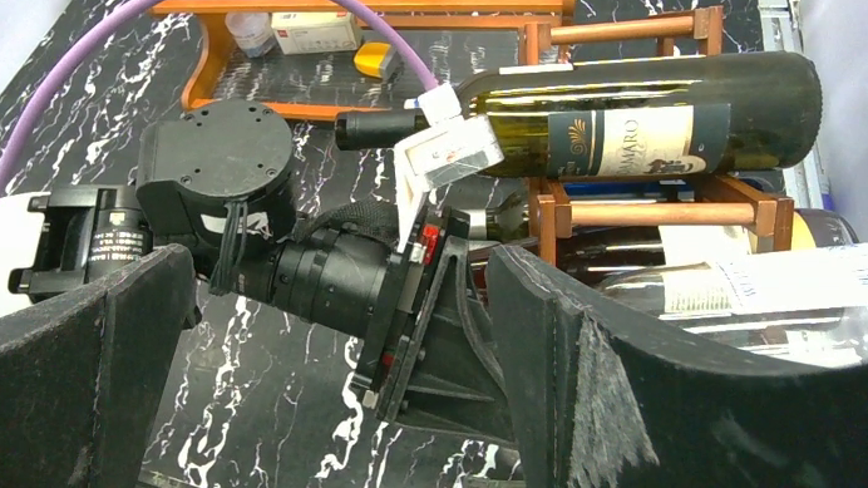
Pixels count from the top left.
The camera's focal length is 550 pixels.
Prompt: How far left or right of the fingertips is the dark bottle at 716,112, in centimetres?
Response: Looks like 21.0 cm to the right.

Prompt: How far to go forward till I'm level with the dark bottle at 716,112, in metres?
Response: Roughly 0.149 m ahead of the tips.

